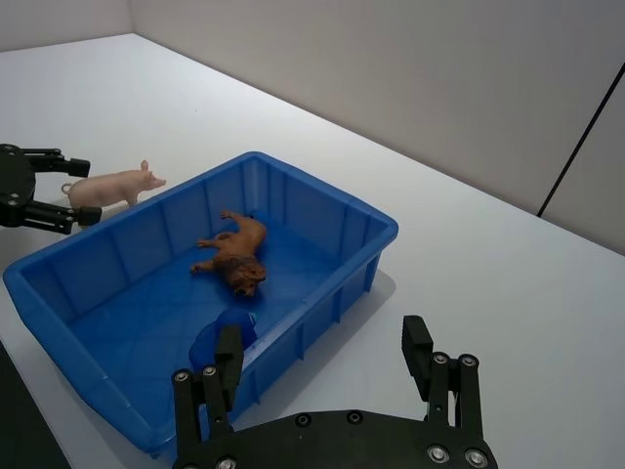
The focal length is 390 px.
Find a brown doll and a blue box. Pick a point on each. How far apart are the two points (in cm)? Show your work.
Brown doll: pixel (236, 258), depth ~ 33.2 cm
Blue box: pixel (376, 235), depth ~ 33.9 cm
Gap across the image ~ 12.3 cm
Depth gap = 33.9 - 33.2 = 0.7 cm
Total distance = sqrt(gap across the image**2 + depth gap**2) = sqrt(12.3**2 + 0.7**2) = 12.3 cm
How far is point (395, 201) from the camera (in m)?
0.472
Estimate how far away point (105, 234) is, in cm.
29.7
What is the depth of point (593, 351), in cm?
32.6
